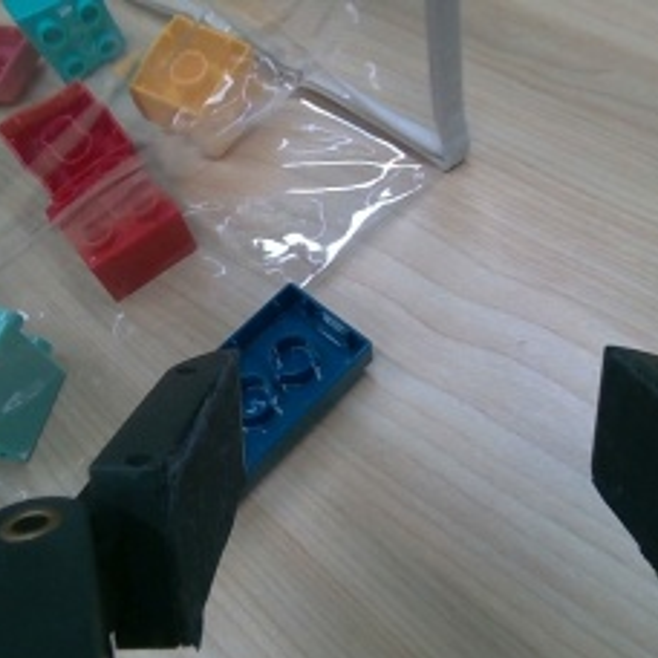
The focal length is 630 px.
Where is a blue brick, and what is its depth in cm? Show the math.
Pixel: (304, 353)
Opposite edges: (231, 336), (317, 422)
Span in the image = sqrt((317 - 231)^2 + (422 - 336)^2) = 122 px
Actual span: about 3.4 cm
Depth = focal length * actual span / span in the image = 630 * 3.4 / 122 = 17.6 cm
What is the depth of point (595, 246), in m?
0.19
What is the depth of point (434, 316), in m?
0.19
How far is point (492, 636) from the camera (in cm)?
14.4
